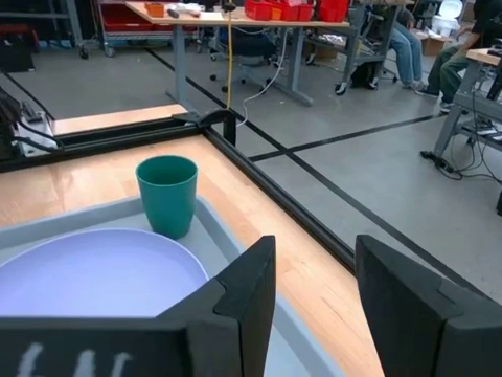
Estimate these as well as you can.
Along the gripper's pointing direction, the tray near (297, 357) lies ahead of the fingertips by 178 millimetres.
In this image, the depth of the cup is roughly 482 millimetres.
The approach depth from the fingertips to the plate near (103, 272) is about 257 millimetres.
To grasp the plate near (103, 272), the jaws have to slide left.
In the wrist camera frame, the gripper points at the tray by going down.
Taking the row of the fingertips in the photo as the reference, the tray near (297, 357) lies below it.
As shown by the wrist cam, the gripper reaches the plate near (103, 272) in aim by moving down.
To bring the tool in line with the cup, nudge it left.
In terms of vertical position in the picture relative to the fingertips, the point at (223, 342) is further down.
